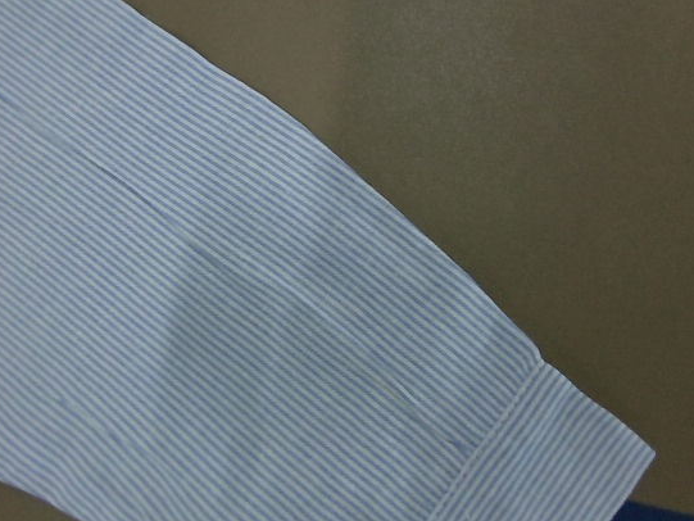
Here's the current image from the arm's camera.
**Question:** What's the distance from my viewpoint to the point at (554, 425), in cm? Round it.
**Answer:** 18 cm

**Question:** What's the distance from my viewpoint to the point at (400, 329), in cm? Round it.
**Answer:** 19 cm

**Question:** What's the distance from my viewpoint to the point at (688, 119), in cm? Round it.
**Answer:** 19 cm

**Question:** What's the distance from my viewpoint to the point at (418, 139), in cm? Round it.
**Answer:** 19 cm

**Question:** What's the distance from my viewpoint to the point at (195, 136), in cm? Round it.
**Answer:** 20 cm

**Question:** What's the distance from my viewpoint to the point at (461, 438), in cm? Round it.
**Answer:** 18 cm

